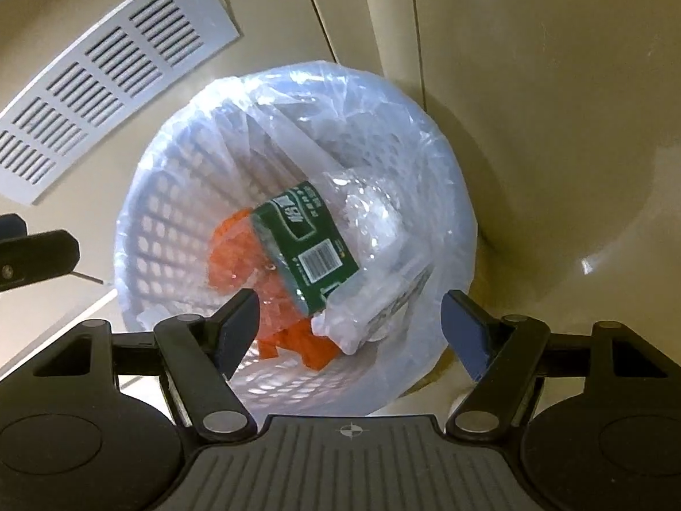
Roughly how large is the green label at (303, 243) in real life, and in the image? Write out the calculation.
Actual span: about 8.1 cm
Edge pixels: (277, 196), (331, 292)
Span in the image = sqrt((331 - 277)^2 + (292 - 196)^2) = 110 px
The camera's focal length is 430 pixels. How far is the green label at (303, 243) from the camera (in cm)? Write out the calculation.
Depth = focal length * actual span / span in the image = 430 * 8.1 / 110 = 31.7 cm
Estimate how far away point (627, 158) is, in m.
0.150
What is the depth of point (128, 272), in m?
0.276
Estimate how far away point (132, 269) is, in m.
0.279
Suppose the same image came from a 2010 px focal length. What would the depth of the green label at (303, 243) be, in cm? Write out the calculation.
Depth = focal length * actual span / span in the image = 2010 * 8.1 / 110 = 148.0 cm
